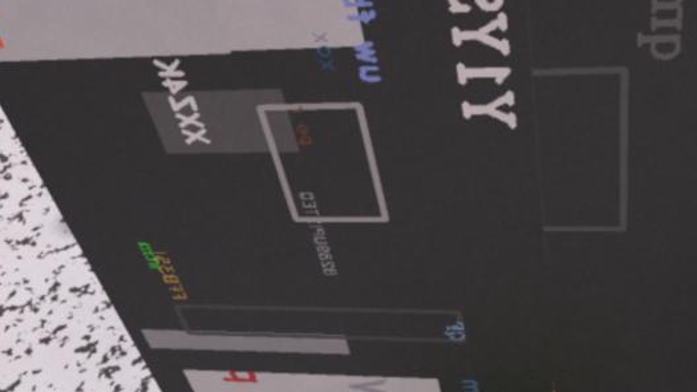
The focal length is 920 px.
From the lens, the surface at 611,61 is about 21.1 cm away.
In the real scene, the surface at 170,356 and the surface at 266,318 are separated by 4.8 cm, point to point.
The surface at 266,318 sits 30.6 cm from the camera.
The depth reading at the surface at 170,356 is 33.2 cm.
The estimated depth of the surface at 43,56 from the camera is 24.8 cm.
